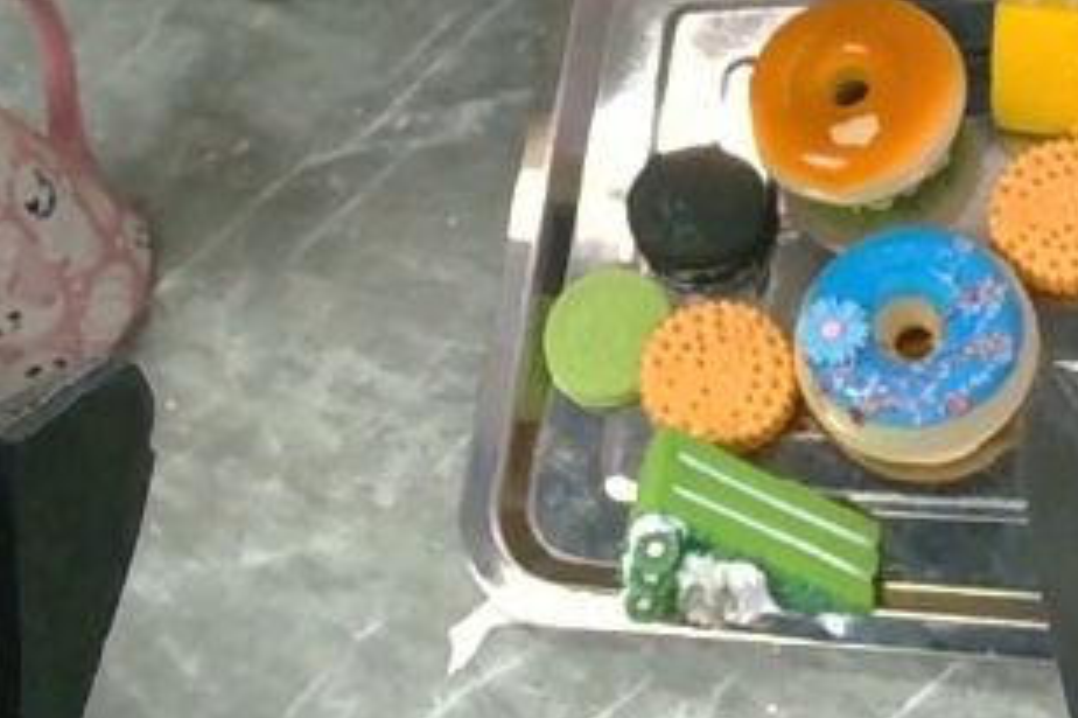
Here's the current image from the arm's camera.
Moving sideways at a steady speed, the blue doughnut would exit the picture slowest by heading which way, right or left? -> left
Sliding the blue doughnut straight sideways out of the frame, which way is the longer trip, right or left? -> left
